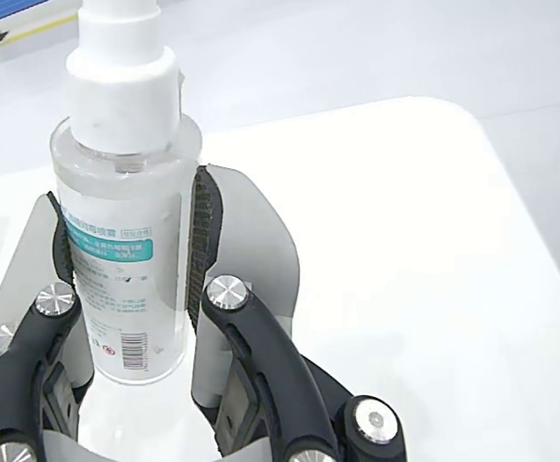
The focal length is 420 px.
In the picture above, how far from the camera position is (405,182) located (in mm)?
345

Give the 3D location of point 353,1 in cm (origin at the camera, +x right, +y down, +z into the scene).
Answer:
(30.9, -96.2, 178.9)

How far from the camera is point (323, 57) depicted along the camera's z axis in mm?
1584

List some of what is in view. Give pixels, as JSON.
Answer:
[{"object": "clear spray bottle", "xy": [124, 210]}]

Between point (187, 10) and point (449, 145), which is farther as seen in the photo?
point (187, 10)

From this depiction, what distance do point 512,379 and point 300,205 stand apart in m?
0.17

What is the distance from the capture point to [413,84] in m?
1.40

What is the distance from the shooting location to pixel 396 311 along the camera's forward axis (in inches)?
11.38

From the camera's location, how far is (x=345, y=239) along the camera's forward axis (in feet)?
1.07

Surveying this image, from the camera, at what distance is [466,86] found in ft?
4.44

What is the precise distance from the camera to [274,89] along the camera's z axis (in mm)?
1515

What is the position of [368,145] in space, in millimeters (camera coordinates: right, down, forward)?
(71, -70, 372)

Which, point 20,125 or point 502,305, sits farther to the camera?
point 20,125

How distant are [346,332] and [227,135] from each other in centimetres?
21.7

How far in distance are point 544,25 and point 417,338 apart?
5.246ft

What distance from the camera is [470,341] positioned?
0.894 feet

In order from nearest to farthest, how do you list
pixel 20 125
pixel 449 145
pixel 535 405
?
pixel 535 405 < pixel 449 145 < pixel 20 125

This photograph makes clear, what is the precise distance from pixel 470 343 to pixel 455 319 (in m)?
0.01
